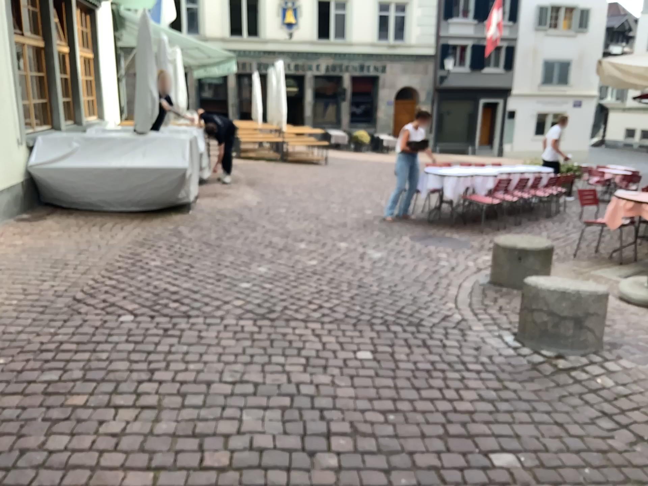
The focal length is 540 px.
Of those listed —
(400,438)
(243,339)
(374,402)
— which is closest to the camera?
(400,438)

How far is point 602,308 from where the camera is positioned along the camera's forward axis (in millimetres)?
3201

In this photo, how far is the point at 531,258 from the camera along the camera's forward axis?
15.4ft

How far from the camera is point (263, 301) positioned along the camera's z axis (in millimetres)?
3977

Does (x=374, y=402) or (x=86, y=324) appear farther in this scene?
(x=86, y=324)

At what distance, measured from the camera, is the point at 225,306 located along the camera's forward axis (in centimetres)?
382

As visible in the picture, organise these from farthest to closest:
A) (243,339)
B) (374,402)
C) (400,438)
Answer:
(243,339)
(374,402)
(400,438)

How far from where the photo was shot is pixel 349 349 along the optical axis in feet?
10.7

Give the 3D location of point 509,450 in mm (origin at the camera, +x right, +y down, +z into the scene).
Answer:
(797, 869, 2277)

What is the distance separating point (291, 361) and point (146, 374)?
2.51ft

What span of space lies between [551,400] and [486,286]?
2119 mm

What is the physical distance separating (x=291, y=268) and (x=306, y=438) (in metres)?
2.62

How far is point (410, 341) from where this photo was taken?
11.2 feet

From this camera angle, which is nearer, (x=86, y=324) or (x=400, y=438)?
(x=400, y=438)

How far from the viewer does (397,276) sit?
4.90 meters

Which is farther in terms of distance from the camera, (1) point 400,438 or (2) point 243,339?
(2) point 243,339

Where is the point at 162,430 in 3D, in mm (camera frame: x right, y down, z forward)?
(-663, 792, 2301)

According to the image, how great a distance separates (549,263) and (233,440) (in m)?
3.48

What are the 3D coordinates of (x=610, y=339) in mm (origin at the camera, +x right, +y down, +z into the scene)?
(1894, 623, 3531)

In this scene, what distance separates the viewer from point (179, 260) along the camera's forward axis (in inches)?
192

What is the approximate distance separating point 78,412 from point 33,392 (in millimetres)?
328

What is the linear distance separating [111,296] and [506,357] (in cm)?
269

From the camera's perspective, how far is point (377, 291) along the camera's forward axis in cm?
443
